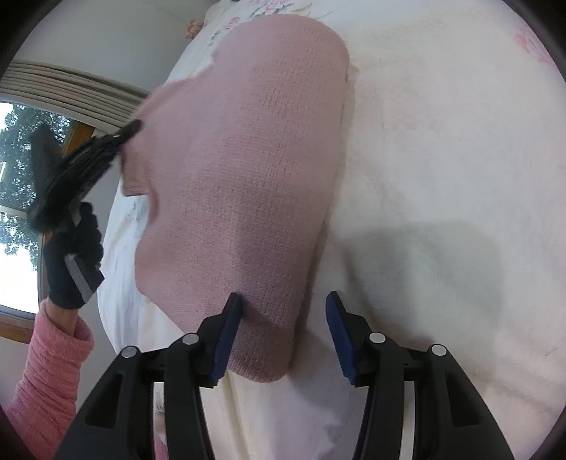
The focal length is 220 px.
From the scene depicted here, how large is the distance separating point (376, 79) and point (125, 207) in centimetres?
63.6

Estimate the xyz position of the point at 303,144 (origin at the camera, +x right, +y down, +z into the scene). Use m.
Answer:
(0.012, -0.056, 0.118)

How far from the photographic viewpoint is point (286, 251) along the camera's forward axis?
0.12 metres

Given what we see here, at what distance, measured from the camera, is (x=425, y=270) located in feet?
0.30

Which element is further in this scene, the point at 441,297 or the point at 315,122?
the point at 315,122

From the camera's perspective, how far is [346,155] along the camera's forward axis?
132 mm

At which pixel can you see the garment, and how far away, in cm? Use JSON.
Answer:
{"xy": [255, 170], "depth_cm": 11.6}

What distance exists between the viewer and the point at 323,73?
11.7 cm

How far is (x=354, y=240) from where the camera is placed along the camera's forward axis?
12.0cm

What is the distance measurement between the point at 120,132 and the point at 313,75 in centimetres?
23.5

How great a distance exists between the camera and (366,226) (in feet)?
0.38

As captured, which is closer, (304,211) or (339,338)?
(339,338)

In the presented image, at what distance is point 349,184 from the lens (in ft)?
0.42

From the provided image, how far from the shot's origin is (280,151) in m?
0.12

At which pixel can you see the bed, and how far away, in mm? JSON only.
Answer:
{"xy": [442, 177], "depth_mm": 90}

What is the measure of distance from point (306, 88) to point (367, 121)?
4.7 cm

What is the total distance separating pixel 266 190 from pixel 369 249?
65mm

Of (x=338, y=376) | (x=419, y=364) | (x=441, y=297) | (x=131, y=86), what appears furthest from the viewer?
(x=131, y=86)

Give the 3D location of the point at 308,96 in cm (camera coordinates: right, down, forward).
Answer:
(1.6, -9.2, 11.6)

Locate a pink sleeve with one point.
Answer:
(46, 375)
